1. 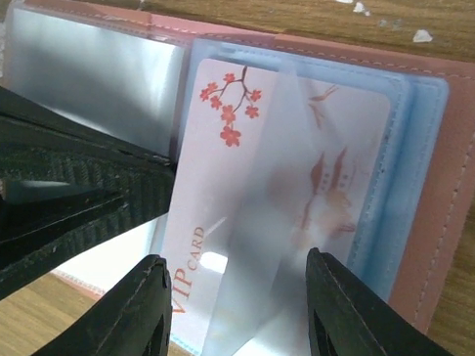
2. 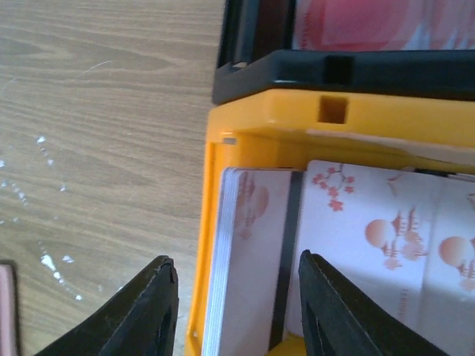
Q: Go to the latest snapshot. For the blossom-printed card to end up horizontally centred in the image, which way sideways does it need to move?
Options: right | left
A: left
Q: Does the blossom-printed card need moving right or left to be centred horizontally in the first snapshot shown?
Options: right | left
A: left
